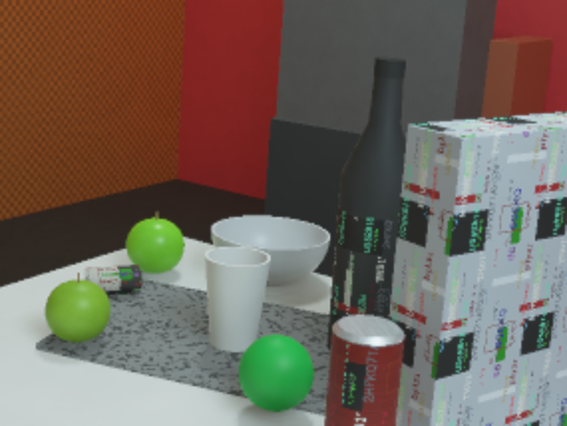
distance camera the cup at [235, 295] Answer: 98.8 cm
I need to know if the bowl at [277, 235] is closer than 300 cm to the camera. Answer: yes
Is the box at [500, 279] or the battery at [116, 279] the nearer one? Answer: the box
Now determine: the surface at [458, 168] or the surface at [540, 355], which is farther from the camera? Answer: the surface at [540, 355]
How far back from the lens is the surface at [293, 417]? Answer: 89.0 cm
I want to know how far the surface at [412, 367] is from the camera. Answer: 80.3 cm
